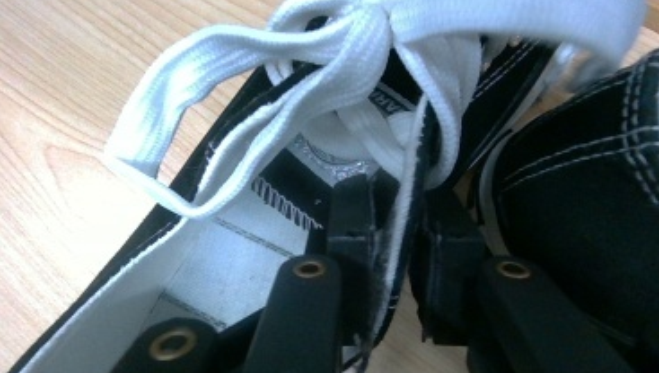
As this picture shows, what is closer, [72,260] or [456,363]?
[456,363]

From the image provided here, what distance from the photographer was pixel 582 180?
7.7 cm

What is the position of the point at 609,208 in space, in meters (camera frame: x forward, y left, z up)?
(0.074, -0.055, -0.004)

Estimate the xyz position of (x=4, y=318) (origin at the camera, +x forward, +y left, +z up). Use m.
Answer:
(0.158, 0.127, -0.052)

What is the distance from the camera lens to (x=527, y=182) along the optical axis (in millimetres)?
94

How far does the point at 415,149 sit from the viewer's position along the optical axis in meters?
0.08

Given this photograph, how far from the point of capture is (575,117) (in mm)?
79

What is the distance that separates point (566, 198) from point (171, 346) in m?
0.08

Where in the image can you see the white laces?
[365, 40]

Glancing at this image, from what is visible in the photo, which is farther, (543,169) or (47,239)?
(47,239)

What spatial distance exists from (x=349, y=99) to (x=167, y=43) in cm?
12.9

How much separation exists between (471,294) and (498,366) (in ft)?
0.05

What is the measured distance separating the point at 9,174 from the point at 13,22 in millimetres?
75

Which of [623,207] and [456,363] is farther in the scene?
[456,363]

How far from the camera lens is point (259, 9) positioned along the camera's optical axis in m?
0.18

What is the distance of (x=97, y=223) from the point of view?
6.39 inches

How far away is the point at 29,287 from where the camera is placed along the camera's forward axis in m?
0.16

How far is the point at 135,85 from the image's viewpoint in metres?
0.17
